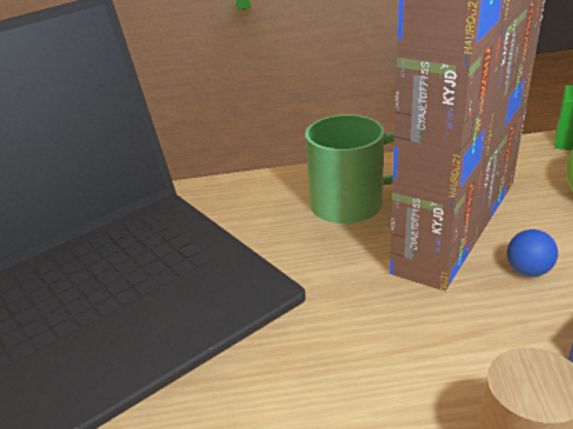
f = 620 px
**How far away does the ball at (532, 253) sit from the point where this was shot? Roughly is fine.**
516 mm

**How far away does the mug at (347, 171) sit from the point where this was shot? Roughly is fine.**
595 mm

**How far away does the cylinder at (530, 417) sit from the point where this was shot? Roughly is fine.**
343 mm

